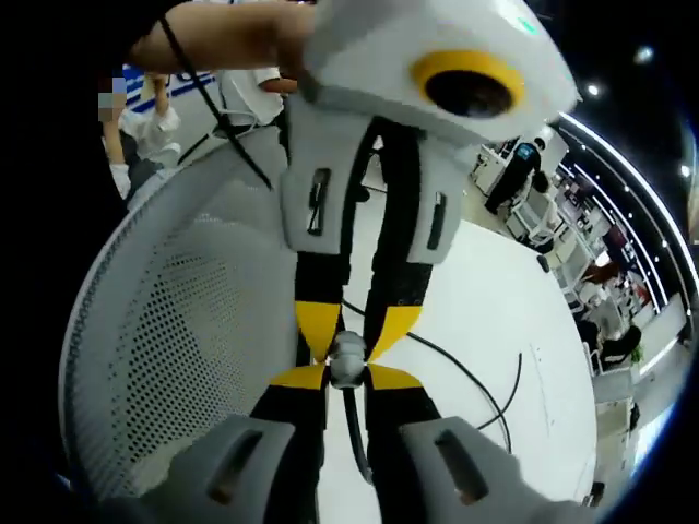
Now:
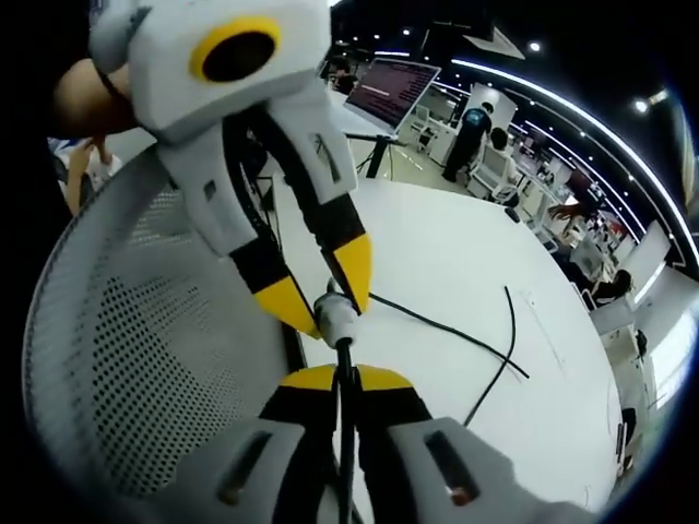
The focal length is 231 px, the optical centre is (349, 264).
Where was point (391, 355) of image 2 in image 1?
hidden
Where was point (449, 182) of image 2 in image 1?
[490, 214]
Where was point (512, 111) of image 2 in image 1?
[563, 152]
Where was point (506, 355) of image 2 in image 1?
[501, 409]
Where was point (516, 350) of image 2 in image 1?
[511, 406]
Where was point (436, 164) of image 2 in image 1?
[481, 192]
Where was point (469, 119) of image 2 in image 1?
[519, 153]
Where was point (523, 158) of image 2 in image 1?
[566, 204]
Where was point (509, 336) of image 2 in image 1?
[510, 390]
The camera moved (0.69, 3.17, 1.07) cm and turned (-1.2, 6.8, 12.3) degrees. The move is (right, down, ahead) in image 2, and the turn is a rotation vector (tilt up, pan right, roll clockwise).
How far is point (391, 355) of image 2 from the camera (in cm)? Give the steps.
In image 1: hidden, so can't triangulate
Estimated depth ≈ 29.4 cm
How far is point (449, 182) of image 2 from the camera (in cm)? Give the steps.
In image 1: (490, 214)
Lens distortion: too large to triangulate
Estimated depth ≈ 328.3 cm
